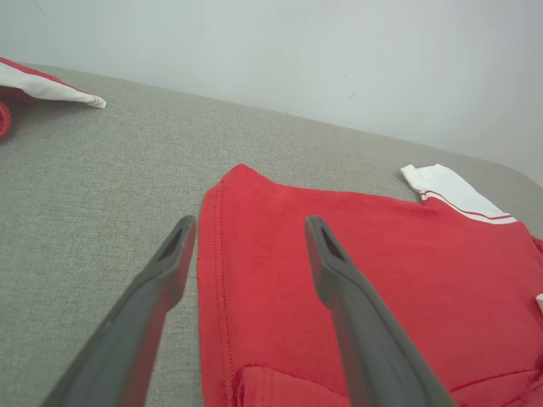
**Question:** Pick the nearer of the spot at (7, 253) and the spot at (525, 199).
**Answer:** spot at (7, 253)

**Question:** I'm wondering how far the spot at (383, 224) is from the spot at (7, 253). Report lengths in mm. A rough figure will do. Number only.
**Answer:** 294

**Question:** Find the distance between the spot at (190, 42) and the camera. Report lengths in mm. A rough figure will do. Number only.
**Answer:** 449

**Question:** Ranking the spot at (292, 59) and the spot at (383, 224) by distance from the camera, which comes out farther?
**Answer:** spot at (292, 59)

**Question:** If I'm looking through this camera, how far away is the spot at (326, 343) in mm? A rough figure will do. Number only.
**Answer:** 184

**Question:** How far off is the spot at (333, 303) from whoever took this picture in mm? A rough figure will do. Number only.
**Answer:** 78

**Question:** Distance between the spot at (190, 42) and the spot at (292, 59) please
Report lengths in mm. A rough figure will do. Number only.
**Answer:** 181

